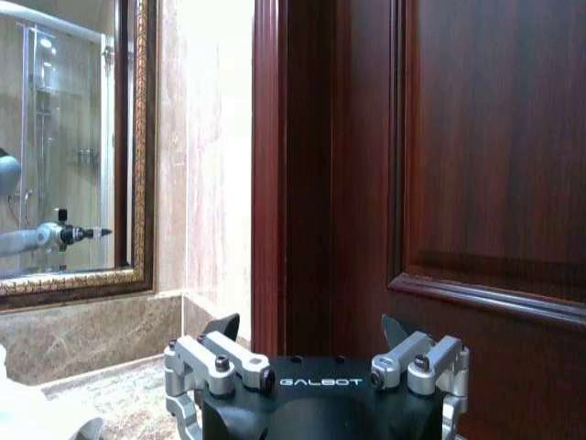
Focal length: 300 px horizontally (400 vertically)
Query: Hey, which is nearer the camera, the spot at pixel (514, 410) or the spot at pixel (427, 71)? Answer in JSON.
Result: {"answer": "spot at pixel (514, 410)"}
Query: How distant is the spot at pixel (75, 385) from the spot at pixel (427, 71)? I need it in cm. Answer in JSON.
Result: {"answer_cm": 79.8}
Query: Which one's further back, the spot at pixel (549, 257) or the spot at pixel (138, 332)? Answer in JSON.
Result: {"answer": "spot at pixel (138, 332)"}
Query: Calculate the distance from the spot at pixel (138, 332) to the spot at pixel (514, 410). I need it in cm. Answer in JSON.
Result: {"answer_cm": 75.8}
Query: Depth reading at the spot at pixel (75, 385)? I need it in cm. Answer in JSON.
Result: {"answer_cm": 63.4}
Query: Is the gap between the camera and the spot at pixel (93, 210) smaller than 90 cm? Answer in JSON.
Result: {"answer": false}
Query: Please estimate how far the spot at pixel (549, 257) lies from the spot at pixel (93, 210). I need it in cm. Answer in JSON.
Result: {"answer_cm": 219.6}
